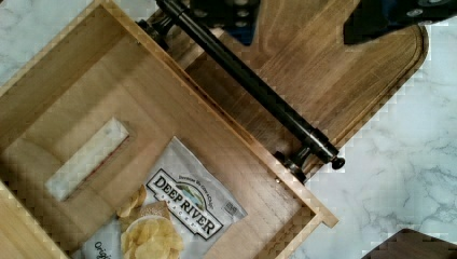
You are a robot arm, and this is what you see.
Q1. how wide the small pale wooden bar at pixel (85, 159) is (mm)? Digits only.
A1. 28

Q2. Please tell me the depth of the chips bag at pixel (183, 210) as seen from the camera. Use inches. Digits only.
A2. 15.3

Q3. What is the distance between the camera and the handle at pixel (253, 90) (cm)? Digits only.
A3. 38.2

